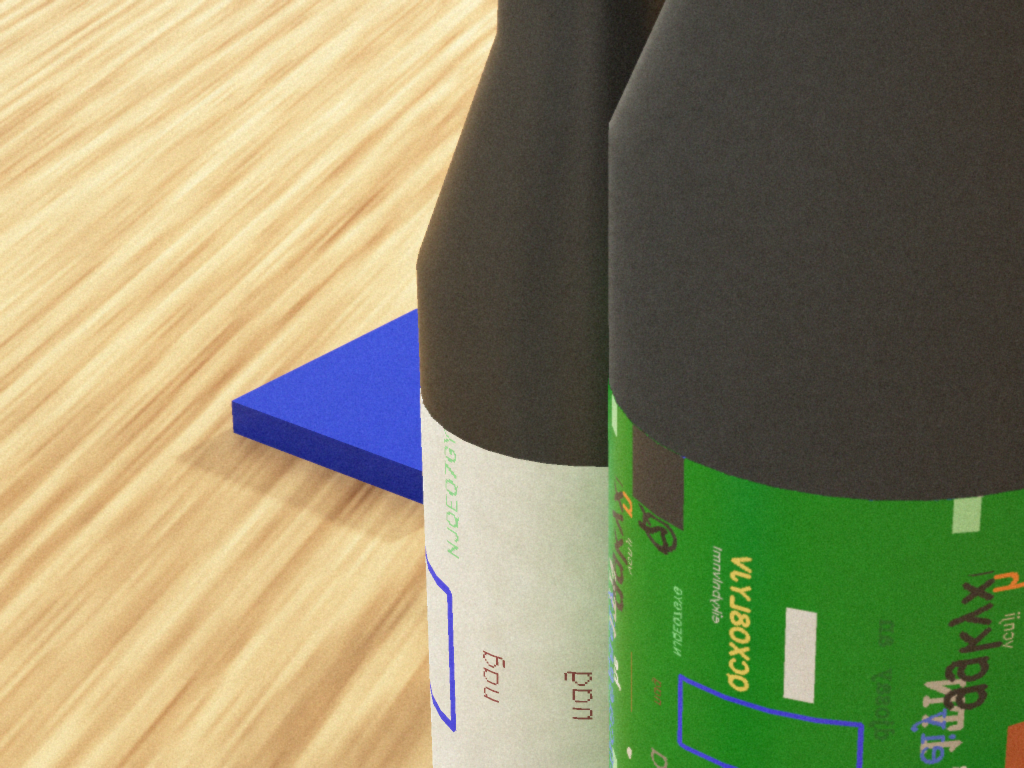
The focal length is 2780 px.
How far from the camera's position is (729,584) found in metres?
0.370

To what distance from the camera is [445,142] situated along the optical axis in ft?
2.947

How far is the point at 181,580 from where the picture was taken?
64.4 centimetres

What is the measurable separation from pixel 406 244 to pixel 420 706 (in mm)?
254

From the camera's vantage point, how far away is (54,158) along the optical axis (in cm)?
89.1

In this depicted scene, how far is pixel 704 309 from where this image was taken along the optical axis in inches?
14.03

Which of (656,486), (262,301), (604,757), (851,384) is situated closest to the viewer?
(851,384)

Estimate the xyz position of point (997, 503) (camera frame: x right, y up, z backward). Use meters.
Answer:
(0.062, -0.015, -0.358)

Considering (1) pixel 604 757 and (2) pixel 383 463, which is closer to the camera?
(1) pixel 604 757

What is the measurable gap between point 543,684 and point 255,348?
1.023 ft

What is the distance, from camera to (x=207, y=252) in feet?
2.688

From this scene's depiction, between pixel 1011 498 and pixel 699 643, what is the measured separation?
0.158 ft

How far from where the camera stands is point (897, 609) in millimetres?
363

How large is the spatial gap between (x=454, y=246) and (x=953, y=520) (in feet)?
0.377

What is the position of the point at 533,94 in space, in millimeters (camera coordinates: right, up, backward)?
(3, 45, -431)

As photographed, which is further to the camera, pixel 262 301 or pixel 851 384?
pixel 262 301

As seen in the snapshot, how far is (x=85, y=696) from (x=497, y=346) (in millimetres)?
198

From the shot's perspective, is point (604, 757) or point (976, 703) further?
point (604, 757)

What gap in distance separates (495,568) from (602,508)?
0.023m

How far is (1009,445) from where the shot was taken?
355mm

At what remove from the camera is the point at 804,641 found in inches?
14.49

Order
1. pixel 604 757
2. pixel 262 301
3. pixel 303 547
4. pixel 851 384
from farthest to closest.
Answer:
pixel 262 301
pixel 303 547
pixel 604 757
pixel 851 384

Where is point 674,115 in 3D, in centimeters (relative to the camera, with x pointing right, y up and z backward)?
(2.1, 3.4, -35.7)
